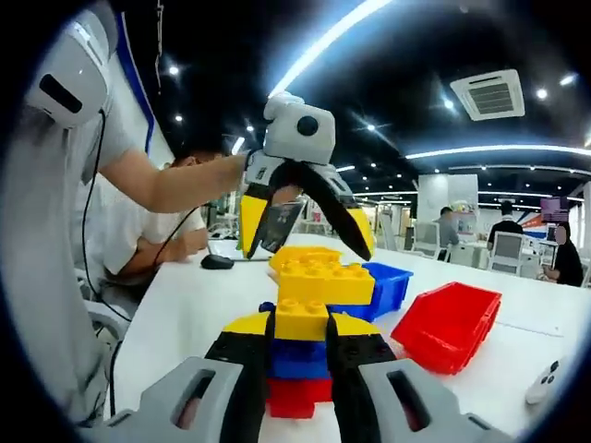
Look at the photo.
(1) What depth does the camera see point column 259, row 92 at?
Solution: The image puts point column 259, row 92 at a depth of 247cm.
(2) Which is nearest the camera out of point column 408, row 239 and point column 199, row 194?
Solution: Of point column 408, row 239 and point column 199, row 194, the one in front from the camera's view is point column 199, row 194.
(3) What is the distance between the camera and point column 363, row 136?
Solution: In this image, the depth of point column 363, row 136 is roughly 348cm.
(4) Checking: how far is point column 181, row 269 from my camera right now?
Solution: Looking through the camera, point column 181, row 269 is about 45cm away.
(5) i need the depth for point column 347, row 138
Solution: Point column 347, row 138 lies at roughly 371cm from the camera.
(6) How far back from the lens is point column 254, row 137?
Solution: The range from the camera to point column 254, row 137 is 404cm.
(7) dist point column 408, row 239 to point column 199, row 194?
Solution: Going straight from point column 408, row 239 to point column 199, row 194 covers 534cm.
